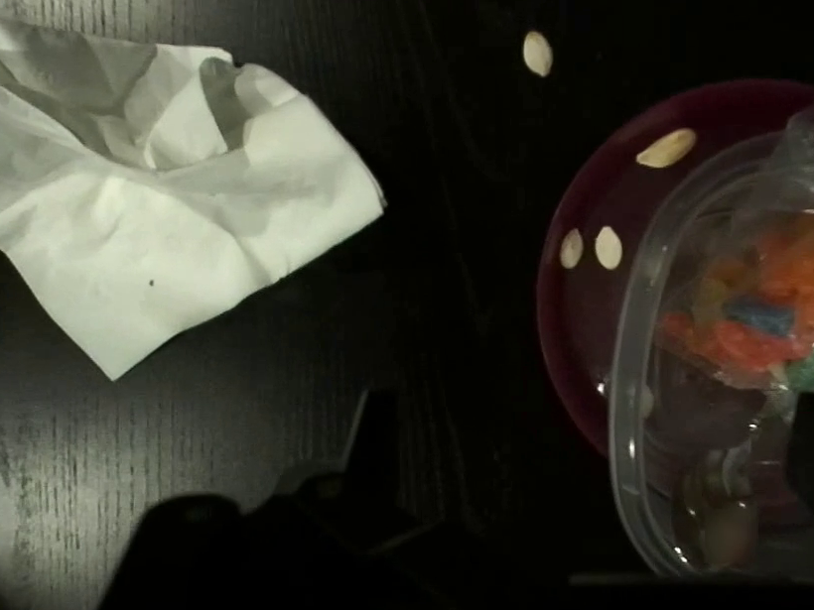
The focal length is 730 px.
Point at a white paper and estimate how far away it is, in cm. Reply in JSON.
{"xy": [158, 180], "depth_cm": 28.0}
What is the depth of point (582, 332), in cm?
33.1
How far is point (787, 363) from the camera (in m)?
0.28
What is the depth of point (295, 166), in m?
0.29
